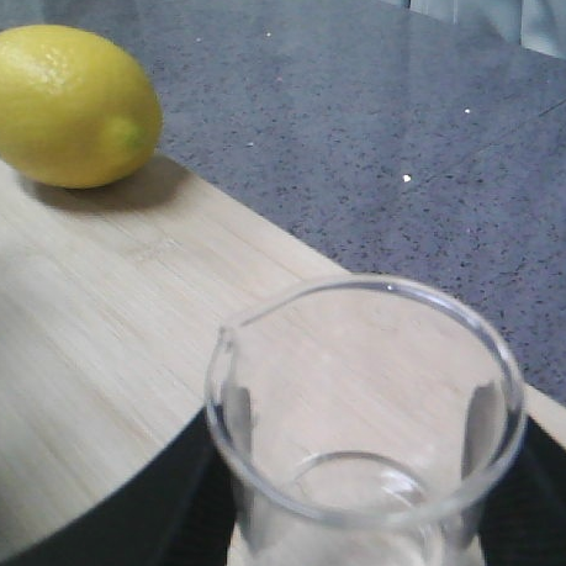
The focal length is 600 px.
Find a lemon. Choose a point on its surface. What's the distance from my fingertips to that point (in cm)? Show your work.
Where the fingertips would meet: pixel (369, 432), depth ≈ 11.7 cm
Lemon: pixel (63, 105), depth ≈ 22.5 cm
Ahead = object depth − fingertip depth = 22.5 − 11.7 = 10.8 cm
Right of the fingertips ≈ -11.3 cm
Down from the fingertips ≈ -9.2 cm
Total distance = √(ahead² + right² + down²) = √(10.8² + (-11.3)² + (-9.2)²) = 18.1 cm
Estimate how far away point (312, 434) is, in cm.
13.0
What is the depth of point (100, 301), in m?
0.21
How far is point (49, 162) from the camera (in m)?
0.23
